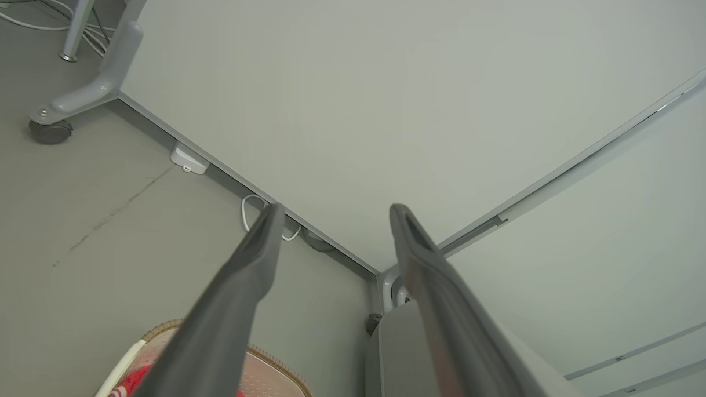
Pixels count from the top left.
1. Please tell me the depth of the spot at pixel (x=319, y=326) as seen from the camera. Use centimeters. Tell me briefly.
Roughly 75.0 centimetres from the viewpoint.
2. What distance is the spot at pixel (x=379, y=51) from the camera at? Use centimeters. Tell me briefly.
Somewhere near 59.0 centimetres.
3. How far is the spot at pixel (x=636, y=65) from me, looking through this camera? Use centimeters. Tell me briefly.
Roughly 59.1 centimetres.
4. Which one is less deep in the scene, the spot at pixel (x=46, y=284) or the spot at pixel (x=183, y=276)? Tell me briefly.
That's the spot at pixel (x=46, y=284).
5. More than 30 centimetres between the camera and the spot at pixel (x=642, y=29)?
Yes.
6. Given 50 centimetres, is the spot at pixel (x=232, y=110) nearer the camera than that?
No.
